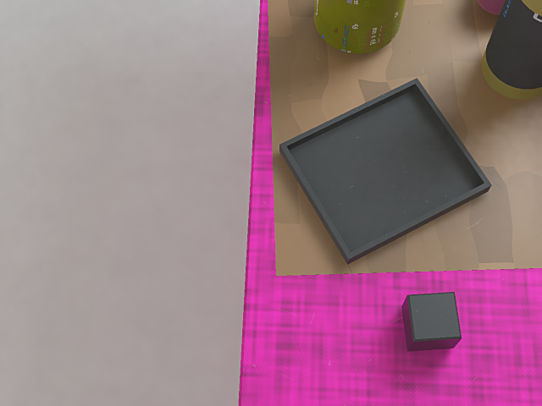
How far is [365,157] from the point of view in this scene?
590mm

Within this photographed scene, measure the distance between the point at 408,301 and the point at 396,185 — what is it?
3.73 inches

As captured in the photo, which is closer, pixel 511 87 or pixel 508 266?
pixel 508 266

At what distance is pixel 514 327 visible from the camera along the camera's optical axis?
1.788ft

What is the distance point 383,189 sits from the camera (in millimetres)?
581

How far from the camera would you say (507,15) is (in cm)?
55.0

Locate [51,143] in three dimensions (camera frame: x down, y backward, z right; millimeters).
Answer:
(-100, -1387, -367)

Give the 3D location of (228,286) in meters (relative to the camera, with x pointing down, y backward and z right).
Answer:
(0.129, -1.287, -0.066)

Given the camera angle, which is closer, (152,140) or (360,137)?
(360,137)

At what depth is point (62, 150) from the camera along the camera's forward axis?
4.533ft

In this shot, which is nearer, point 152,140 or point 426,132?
point 426,132

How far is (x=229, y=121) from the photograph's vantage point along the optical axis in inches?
55.03

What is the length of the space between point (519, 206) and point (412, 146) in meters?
0.085

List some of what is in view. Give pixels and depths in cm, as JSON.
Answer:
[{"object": "tray", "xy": [384, 169], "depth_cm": 58.6}]

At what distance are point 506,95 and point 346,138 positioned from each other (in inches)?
4.86

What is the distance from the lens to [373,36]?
1.972 ft

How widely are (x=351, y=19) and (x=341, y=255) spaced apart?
165 millimetres

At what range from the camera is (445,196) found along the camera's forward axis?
0.578 m
